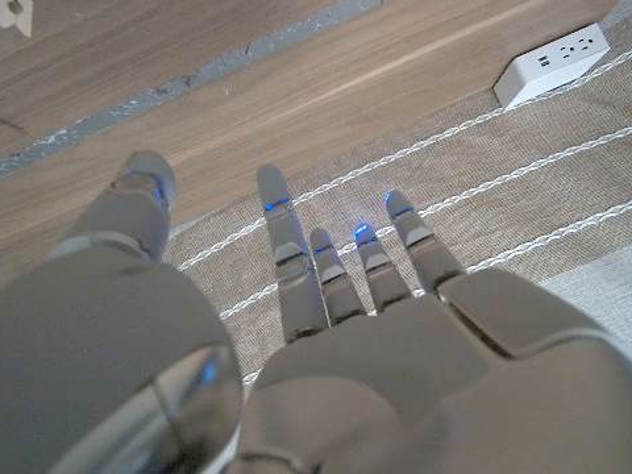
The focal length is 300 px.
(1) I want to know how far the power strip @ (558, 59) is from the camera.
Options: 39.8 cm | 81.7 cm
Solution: 39.8 cm
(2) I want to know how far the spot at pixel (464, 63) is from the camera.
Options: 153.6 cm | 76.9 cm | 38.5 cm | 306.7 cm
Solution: 38.5 cm
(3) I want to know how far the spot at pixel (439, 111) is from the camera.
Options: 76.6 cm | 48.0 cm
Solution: 48.0 cm
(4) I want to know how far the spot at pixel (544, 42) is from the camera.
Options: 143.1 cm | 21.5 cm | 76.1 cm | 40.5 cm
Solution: 40.5 cm
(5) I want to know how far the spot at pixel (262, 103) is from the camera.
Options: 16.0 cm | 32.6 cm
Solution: 32.6 cm
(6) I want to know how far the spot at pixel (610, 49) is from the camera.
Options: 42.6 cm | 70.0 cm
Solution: 42.6 cm
